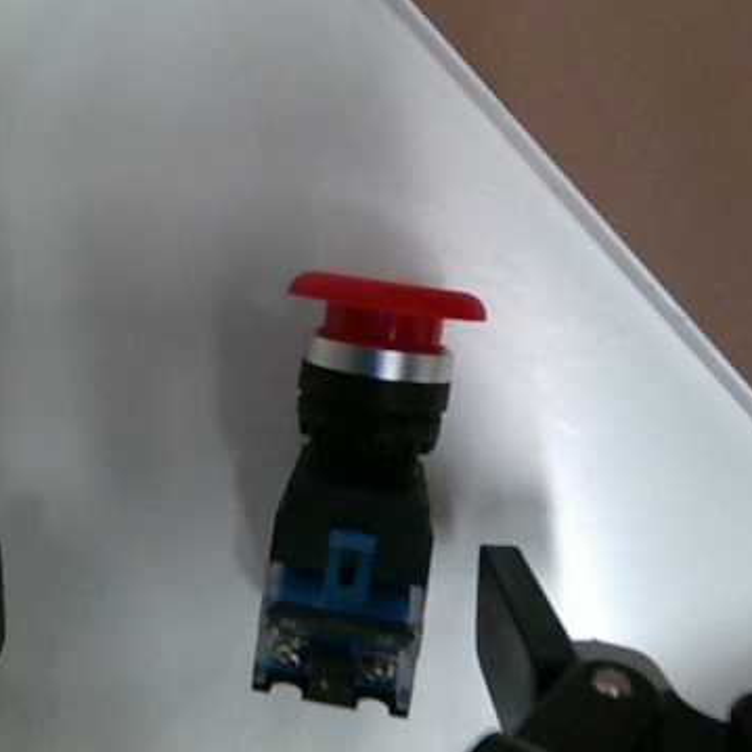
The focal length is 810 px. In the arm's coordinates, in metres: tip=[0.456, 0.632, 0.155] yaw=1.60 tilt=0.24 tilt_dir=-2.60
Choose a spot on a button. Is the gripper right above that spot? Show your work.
Button: pixel (365, 487)
Spot straight below the gripper: (257, 548)
Error right in the image ≈ 0.023 m
Error up in the image ≈ 0.013 m
Image right, in the arm's axes = (cos(yaw), sin(yaw)) = (cos(1.60), sin(1.60)) = (-0.029, 1.000)
Image up, in the arm's axes = (-sin(yaw), cos(yaw)) = (-1.000, -0.029)
Move = error right * image right + error up * image up = 0.023 * (-0.029, 1.000) + 0.013 * (-1.000, -0.029) = (-0.014, 0.023) m
New position = tip + move = (0.456, 0.632) + (-0.014, 0.023) = (0.442, 0.655) m
Distance to move = sqrt((-0.014)^2 + 0.023^2) = 0.027 m
Lined up (within 0.02 m)? 0.027 >= 0.02, so no
